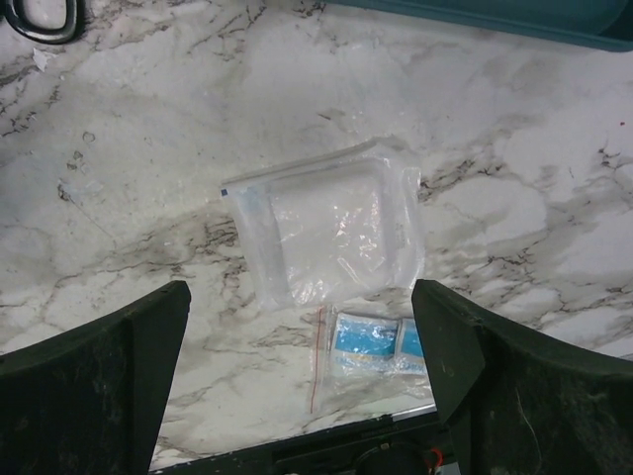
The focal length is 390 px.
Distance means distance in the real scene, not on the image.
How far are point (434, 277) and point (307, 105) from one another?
0.14m

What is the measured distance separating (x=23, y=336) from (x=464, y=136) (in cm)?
29.9

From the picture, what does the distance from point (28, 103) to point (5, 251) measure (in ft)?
0.29

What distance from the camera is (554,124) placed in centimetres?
22.3

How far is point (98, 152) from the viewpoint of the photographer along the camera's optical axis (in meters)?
0.20

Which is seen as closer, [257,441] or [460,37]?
[460,37]

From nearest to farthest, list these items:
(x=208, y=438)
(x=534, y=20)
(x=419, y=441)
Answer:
1. (x=534, y=20)
2. (x=208, y=438)
3. (x=419, y=441)

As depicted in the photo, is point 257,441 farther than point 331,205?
Yes

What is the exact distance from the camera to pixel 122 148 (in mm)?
199

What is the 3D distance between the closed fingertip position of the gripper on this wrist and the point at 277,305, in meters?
0.12

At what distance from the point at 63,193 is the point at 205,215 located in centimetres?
7.4

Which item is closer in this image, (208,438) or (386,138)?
(386,138)

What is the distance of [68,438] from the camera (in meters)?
0.07

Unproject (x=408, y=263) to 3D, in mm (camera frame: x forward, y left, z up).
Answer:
(258, -60, -16)

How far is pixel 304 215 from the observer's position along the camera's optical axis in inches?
9.09

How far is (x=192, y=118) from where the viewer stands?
0.644 feet

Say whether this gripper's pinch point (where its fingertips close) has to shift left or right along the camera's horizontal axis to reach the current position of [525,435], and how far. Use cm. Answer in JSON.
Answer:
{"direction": "right", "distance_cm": 4.6}

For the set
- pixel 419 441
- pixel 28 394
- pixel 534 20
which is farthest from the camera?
pixel 419 441

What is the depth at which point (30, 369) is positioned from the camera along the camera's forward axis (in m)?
0.07

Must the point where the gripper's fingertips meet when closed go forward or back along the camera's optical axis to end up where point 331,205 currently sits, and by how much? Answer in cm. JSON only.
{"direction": "forward", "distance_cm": 8.1}

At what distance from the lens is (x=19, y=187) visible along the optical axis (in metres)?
0.20

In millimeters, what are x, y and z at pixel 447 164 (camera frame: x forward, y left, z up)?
(227, -76, 44)

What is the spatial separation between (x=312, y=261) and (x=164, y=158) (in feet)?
0.34

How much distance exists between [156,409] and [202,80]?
14.7 cm

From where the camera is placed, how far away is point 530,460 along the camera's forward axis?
74mm

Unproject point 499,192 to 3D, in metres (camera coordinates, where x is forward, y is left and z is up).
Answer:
(0.241, -0.113, 0.029)

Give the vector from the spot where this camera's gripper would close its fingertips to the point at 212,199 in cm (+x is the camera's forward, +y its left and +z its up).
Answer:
(7.0, 5.3, 4.1)
